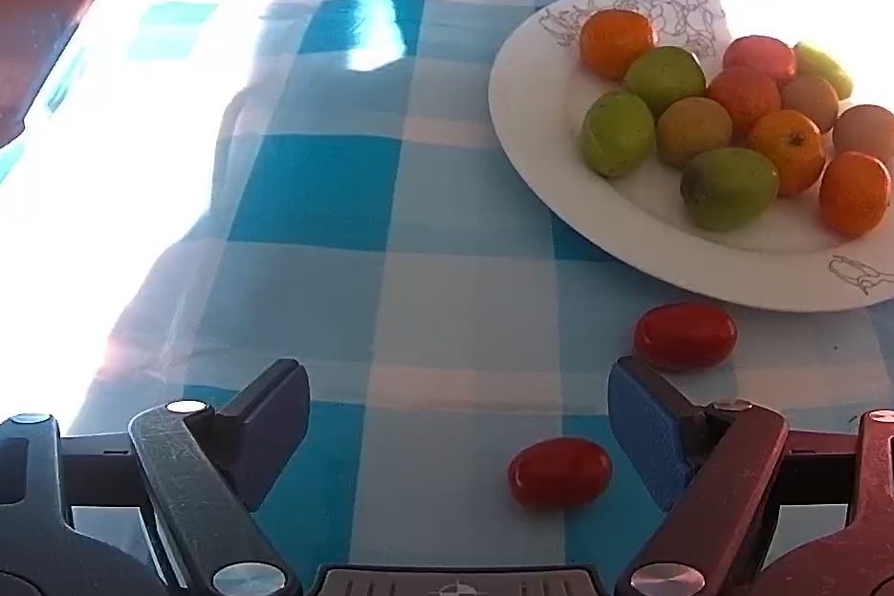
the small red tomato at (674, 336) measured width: 20 mm
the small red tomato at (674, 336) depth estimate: 201 mm
